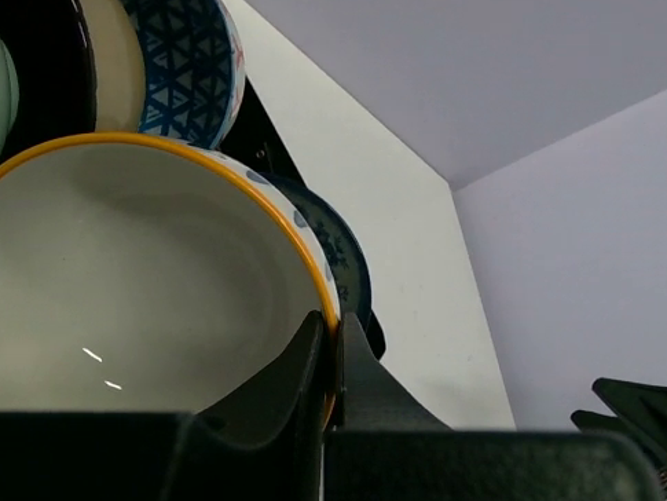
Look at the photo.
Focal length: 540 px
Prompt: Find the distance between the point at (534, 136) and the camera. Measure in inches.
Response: Somewhere near 36.5in.

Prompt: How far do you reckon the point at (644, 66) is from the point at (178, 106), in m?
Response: Looks like 0.808m.

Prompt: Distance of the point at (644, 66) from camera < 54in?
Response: yes

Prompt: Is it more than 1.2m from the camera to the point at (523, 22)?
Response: no

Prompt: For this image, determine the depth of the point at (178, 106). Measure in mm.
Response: Roughly 254mm from the viewpoint.

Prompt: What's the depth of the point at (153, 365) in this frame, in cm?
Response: 17.7cm, roughly.

